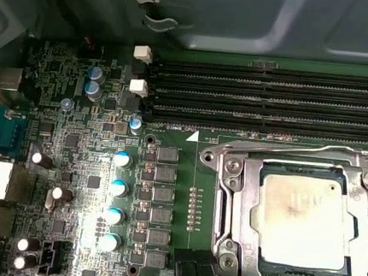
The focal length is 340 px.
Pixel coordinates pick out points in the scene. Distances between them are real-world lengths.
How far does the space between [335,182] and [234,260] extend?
6.3 cm

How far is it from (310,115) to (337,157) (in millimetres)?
26

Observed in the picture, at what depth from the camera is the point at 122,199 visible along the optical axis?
175 millimetres

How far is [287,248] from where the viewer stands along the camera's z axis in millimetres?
163

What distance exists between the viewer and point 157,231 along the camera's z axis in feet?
0.541

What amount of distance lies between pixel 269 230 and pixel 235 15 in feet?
0.353

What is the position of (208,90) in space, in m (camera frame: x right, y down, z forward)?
(0.014, -0.027, 0.189)

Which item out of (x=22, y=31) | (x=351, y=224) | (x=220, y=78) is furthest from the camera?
(x=220, y=78)

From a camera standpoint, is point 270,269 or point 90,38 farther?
point 90,38

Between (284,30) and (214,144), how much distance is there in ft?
0.230

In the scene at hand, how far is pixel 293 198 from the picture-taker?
169 mm

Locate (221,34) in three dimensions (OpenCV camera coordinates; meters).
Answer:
(0.021, -0.058, 0.190)

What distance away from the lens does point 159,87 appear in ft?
0.621

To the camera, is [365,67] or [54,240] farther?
[365,67]

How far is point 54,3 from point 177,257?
13.2 cm

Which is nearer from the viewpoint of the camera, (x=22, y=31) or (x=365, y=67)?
(x=22, y=31)

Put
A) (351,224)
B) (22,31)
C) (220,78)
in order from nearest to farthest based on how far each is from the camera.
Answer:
(22,31) < (351,224) < (220,78)

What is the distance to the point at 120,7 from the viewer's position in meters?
0.169

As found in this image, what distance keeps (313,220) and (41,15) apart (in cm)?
16.5

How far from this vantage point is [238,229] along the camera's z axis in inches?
6.54

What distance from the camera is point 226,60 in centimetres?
19.7

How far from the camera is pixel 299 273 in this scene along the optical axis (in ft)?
0.540

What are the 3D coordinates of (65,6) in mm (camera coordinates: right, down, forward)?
(-57, -63, 156)
